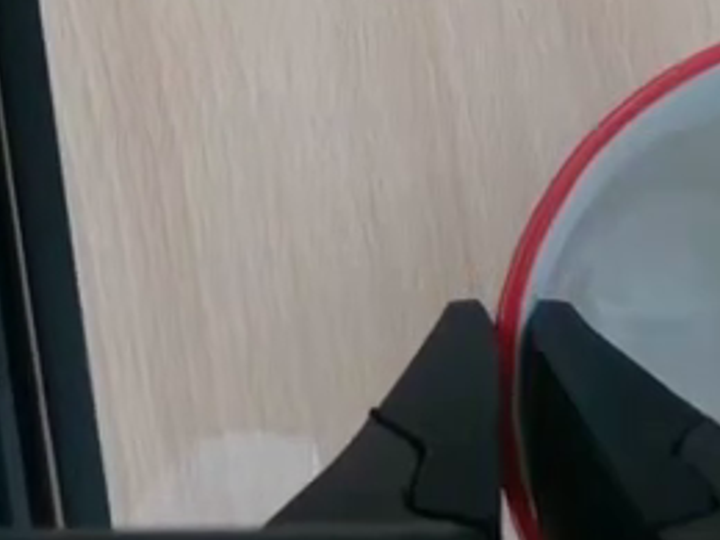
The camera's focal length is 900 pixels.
the point at column 87, row 322 distance to camera	22 cm
nearest to cam (the point at column 588, row 408|the point at column 6, row 422)	the point at column 588, row 408
farther of the point at column 491, row 386 and the point at column 447, row 18	the point at column 447, row 18
